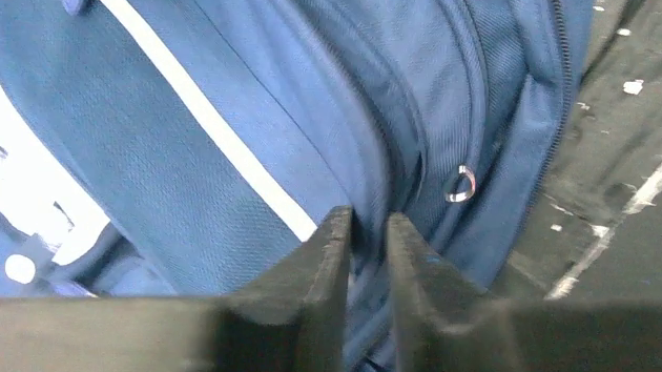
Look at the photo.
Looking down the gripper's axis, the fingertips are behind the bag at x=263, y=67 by 6.2 cm.
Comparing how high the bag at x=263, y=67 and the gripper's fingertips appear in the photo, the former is higher.
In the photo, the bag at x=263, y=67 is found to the left of the gripper.
